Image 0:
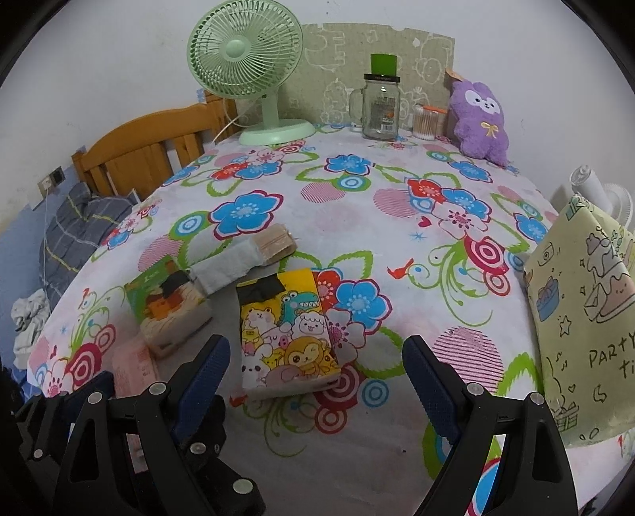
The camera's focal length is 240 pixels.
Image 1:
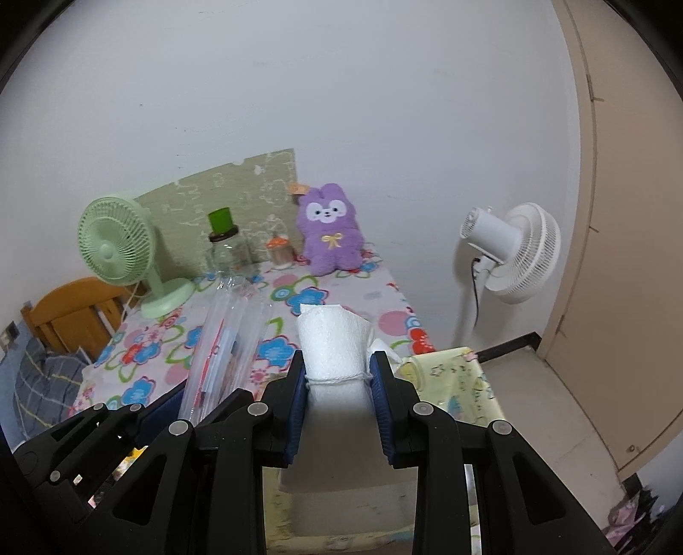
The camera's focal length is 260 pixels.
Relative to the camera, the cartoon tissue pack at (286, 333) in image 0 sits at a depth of 12.6 cm.
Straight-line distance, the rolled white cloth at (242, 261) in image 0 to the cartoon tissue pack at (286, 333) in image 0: 7.7 cm.
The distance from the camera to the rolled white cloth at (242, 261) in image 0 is 17.8 cm.
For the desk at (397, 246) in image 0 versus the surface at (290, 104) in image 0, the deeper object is the surface at (290, 104) in image 0.
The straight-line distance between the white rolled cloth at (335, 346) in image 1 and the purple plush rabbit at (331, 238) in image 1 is 47.1 cm.
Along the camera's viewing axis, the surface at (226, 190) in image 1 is 58.9 cm out.
